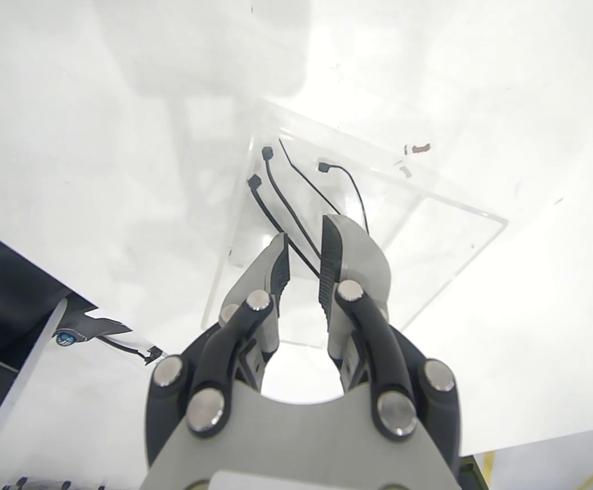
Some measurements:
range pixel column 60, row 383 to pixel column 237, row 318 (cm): 207.4
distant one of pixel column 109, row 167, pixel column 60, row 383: pixel column 60, row 383
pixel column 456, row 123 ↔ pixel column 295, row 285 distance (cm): 12.0
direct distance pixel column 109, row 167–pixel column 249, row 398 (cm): 11.4
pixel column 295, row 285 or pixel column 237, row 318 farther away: pixel column 295, row 285
